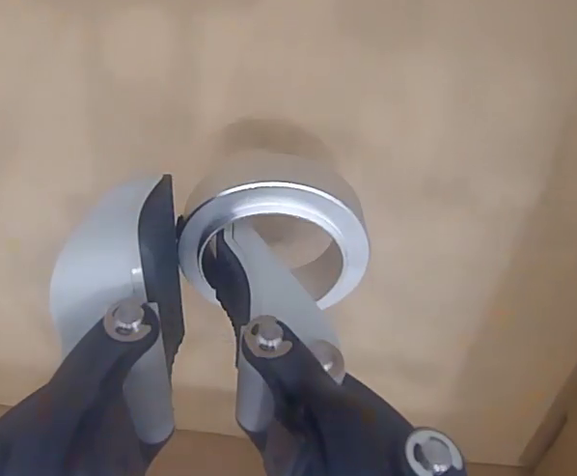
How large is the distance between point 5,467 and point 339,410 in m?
0.054

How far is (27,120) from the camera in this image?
0.136 m

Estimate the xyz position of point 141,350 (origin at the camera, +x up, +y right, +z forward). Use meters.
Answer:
(-0.022, -0.029, 0.088)

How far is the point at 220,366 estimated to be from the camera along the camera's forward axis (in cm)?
18.2

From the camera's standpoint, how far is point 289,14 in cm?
12.9

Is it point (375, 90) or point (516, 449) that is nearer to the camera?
point (375, 90)

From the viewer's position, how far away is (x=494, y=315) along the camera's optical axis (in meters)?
0.176

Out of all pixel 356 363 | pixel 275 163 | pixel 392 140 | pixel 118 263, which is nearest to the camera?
pixel 118 263

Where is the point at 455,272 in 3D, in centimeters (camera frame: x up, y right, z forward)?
(-1.2, 5.6, 16.8)

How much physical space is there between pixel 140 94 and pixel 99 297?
68 mm

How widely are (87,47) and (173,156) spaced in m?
0.042

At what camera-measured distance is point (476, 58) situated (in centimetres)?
13.8

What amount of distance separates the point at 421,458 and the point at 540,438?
6.06 inches

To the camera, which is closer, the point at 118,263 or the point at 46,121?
the point at 118,263

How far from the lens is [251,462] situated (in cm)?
18.9

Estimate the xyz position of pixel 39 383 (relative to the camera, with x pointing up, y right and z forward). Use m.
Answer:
(-0.063, -0.106, 0.184)

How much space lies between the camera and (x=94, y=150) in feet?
0.467

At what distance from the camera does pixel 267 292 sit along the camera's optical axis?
112 mm

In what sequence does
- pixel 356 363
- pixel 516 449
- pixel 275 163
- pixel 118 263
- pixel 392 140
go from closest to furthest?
pixel 118 263
pixel 275 163
pixel 392 140
pixel 356 363
pixel 516 449

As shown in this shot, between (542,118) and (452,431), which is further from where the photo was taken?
(452,431)

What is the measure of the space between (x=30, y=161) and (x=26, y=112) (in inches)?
0.66

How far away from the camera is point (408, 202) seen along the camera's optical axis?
0.513 feet

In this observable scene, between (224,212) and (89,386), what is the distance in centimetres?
6.0
